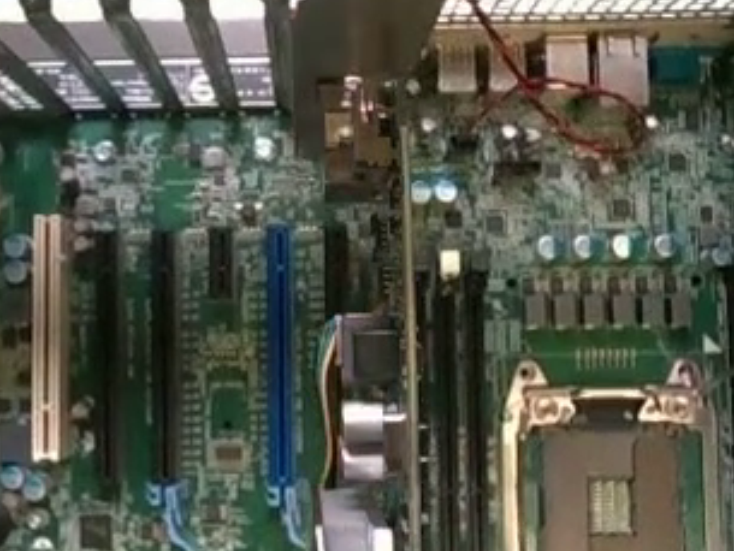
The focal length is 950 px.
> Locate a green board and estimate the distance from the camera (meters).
(212, 398), 0.339 m
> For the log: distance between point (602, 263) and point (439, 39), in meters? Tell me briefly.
I get 0.100 m.
